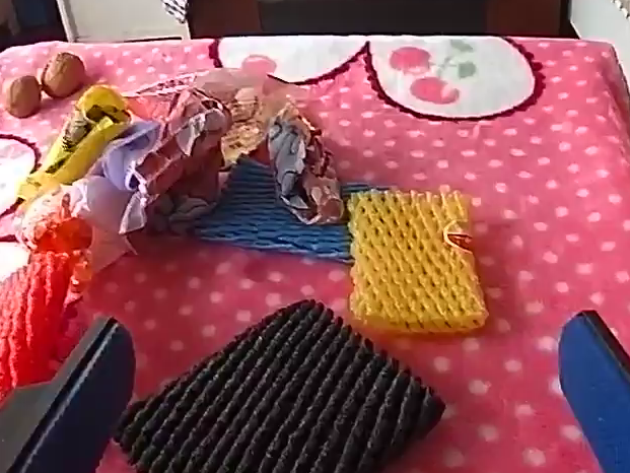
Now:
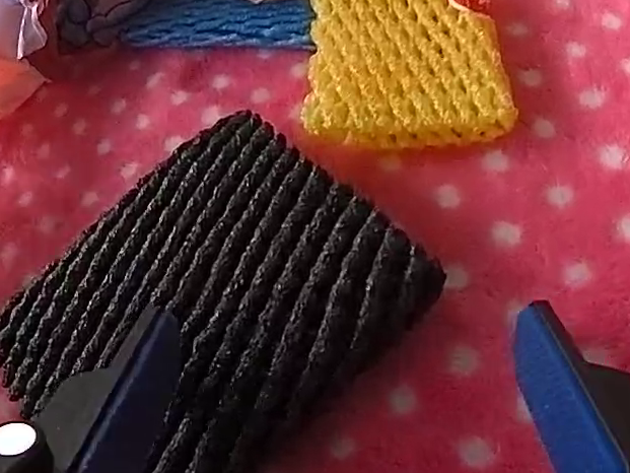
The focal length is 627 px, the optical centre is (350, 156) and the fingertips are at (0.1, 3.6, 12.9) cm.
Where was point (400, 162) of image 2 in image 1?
[409, 342]
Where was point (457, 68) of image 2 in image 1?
[450, 284]
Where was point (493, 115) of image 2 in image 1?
[473, 315]
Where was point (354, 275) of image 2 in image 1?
[393, 401]
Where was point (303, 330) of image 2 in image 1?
[362, 431]
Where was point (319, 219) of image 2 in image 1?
[369, 369]
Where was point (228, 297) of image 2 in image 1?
[311, 412]
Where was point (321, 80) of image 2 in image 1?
[362, 284]
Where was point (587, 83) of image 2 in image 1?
[532, 298]
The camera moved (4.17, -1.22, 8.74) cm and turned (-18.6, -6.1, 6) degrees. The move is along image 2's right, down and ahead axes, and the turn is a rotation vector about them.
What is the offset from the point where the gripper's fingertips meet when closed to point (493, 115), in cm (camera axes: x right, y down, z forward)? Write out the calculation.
Same point in image 1: (473, 315)
Lens distortion: too large to triangulate
Depth: about 15.3 cm
Right of the camera = (x - centre x) * depth / focal length = (493 - 350) * 15.3 / 627 = 3.5 cm
Down from the camera = (y - centre y) * depth / focal length = (115 - 156) * 15.3 / 627 = -1.0 cm
From the fingertips = (right, down, depth) - fingertips = (3.5, -1.0, 15.3) - (0.1, 3.6, 12.9) = (3.4, -4.6, 2.4) cm
Between the fingers? no
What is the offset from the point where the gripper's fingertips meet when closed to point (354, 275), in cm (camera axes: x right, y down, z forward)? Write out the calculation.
Same point in image 1: (393, 401)
Lens distortion: large, but it has little effect on this depth
With the camera's turn undone = (393, 401) rotated by (18.6, 6.1, -6) degrees = (470, 179)
Parallax in x = 470 - 354 = 116 px
Pixels from centre = 470 - 350 = 120 px
Depth = (focal length * move right - pixels from centre * move ahead) / parallax = (627 * 4.17 - 120 * 8.74) / 116 = (2614.59 - 1048.8) / 116 = 1565.79 / 116 = 13.5 cm
Right of the camera = (x - centre x) * depth / focal length = (354 - 350) * 13.5 / 627 = 0.1 cm
Down from the camera = (y - centre y) * depth / focal length = (275 - 156) * 13.5 / 627 = 2.6 cm
From the fingertips = (right, down, depth) - fingertips = (0.1, 2.6, 13.5) - (0.1, 3.6, 12.9) = (0.0, -1.0, 0.6) cm
Between the fingers? maybe
